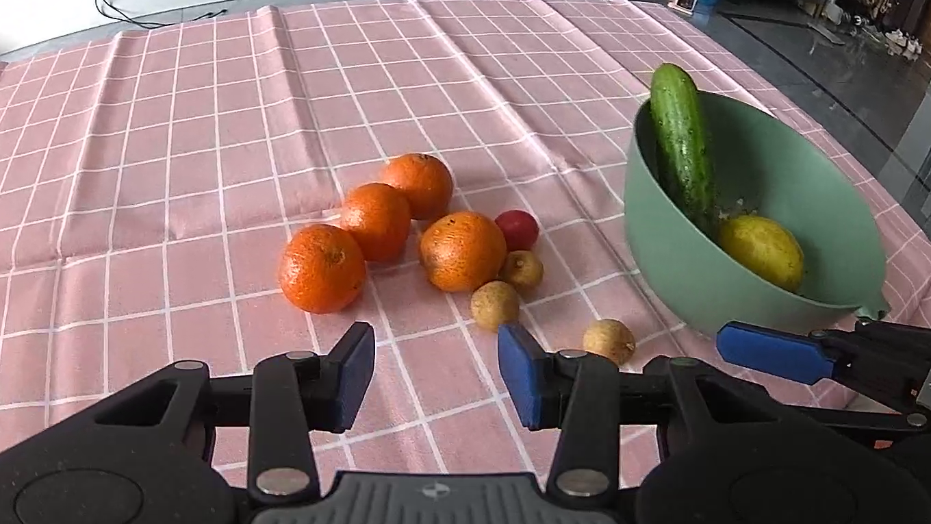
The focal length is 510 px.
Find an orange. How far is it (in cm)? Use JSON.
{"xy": [323, 272], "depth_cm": 24.2}
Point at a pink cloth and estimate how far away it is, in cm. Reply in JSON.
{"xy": [91, 216], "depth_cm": 29.1}
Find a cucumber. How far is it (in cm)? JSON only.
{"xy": [684, 160], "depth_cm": 28.1}
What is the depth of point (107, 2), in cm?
131.7
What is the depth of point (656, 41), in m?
0.60
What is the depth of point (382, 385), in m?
0.24
